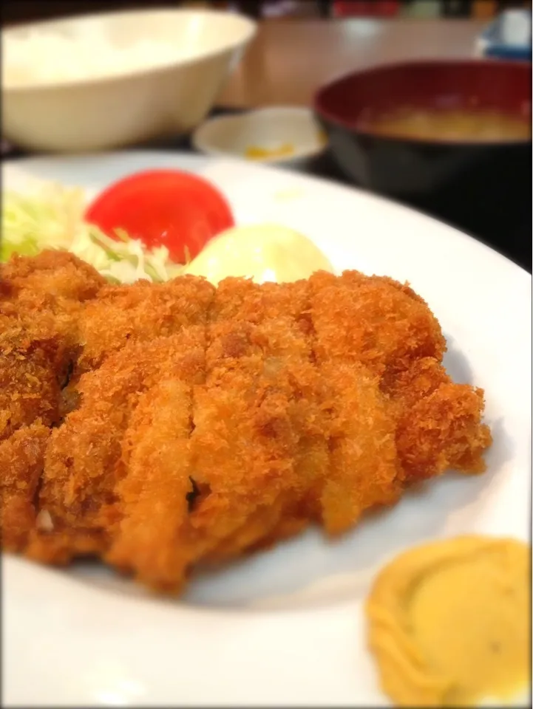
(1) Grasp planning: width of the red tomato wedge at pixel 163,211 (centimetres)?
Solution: ~4.0 cm.
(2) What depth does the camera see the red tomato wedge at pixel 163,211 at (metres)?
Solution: ~0.443 m.
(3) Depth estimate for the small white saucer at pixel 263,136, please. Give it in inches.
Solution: ~21.2 in.
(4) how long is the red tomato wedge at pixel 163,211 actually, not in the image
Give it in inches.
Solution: ~2.5 in.
